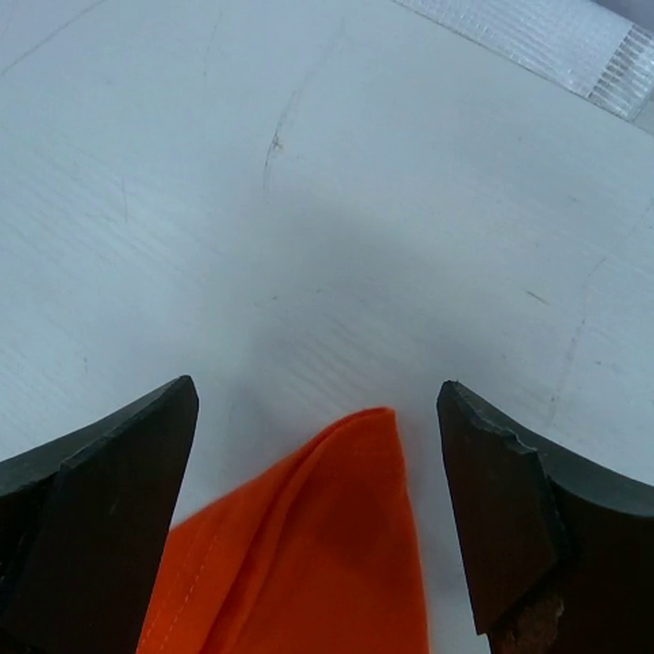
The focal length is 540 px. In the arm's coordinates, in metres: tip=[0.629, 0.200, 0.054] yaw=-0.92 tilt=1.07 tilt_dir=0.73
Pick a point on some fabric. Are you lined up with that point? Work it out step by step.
Fabric: at (300, 564)
Where the gripper would land if lowered straight down: (330, 399)
Offset right in the image ≈ -0.009 m
Offset up in the image ≈ -0.052 m
Image right, in the arm's axes = (cos(yaw), sin(yaw)) = (cos(-0.92), sin(-0.92)) = (0.606, -0.796)
Image up, in the arm's axes = (-sin(yaw), cos(yaw)) = (0.796, 0.606)
Move = offset right × image right + offset up × image up = -0.009 × (0.606, -0.796) + (-0.052) × (0.796, 0.606) = (-0.047, -0.024) m
Goal = tip + move = (0.629, 0.200) + (-0.047, -0.024) = (0.582, 0.176) m
Distance to move = √((-0.047)² + (-0.024)²) = 0.053 m
Lined up (within 0.02 m)? 0.053 ≥ 0.02, so no
